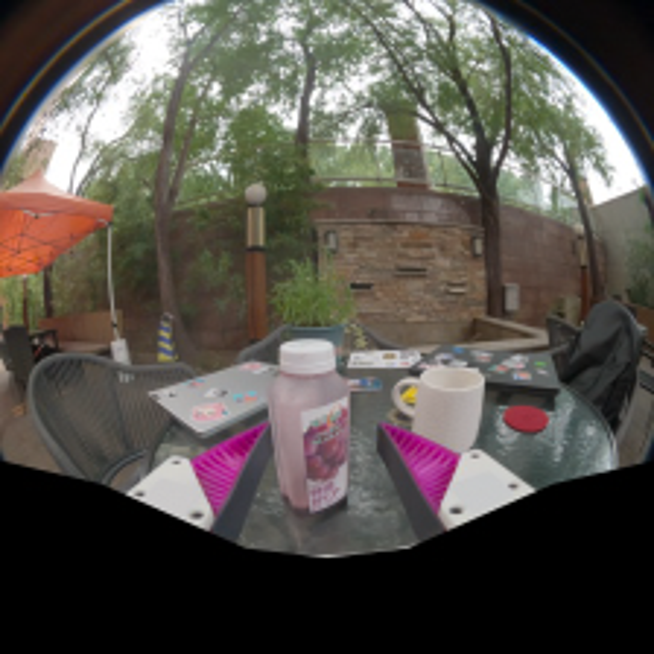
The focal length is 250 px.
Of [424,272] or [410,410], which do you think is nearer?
[410,410]

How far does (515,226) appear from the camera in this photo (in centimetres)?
324.5

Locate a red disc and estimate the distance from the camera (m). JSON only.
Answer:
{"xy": [526, 421], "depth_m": 0.290}

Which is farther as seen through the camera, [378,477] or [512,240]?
[512,240]

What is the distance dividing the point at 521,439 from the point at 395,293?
3.300 metres

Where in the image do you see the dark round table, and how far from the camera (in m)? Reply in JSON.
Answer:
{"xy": [176, 433], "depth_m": 0.328}

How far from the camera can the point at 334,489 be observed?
19.8cm

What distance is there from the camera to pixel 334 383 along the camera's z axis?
0.195 metres

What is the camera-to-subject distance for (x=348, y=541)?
6.29 inches

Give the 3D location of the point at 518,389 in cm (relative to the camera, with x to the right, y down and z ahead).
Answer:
(37.6, 12.7, 38.8)

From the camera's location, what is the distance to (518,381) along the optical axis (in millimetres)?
400

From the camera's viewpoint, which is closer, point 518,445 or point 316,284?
point 518,445

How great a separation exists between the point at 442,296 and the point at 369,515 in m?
3.709

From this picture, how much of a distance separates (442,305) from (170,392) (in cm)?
367.6

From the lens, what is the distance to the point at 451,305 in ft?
11.481

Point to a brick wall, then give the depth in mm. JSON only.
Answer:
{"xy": [410, 249], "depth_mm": 3335}

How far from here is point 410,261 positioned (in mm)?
3364

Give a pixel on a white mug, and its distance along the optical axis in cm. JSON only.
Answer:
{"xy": [445, 407], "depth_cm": 26.7}

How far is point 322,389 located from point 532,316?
5.048m

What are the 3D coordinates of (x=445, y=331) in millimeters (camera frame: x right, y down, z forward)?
(1753, 87, 3563)

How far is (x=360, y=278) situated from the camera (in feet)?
11.063

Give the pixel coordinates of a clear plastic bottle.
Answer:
[310,427]

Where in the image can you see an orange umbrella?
[42, 226]
